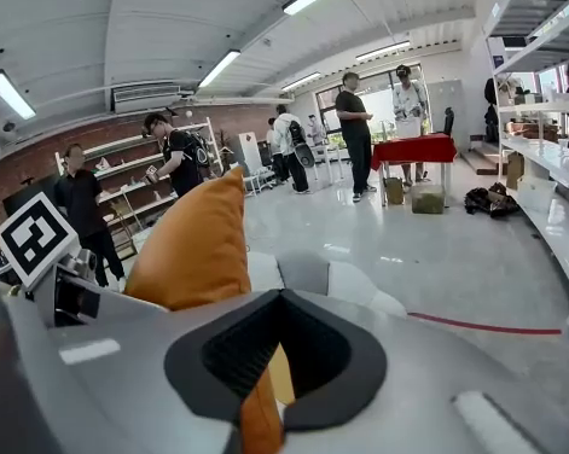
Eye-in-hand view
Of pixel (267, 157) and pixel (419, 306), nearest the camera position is pixel (419, 306).
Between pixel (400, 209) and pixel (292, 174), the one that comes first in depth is pixel (400, 209).
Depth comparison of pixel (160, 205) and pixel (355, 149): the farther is pixel (160, 205).
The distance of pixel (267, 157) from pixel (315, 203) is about 9.8 ft.
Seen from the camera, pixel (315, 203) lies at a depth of 8.9 ft.
